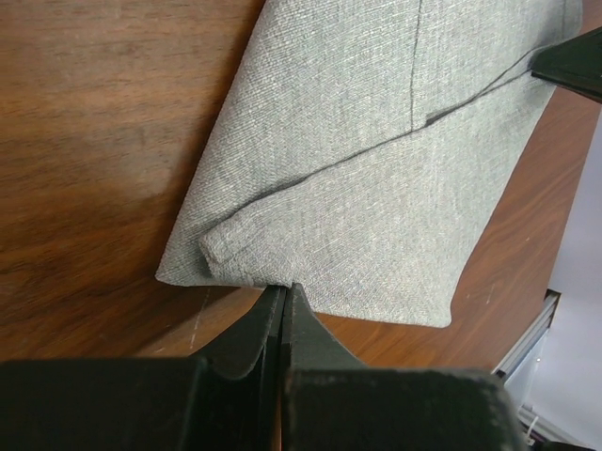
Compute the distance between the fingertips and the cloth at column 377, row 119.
8.8 centimetres
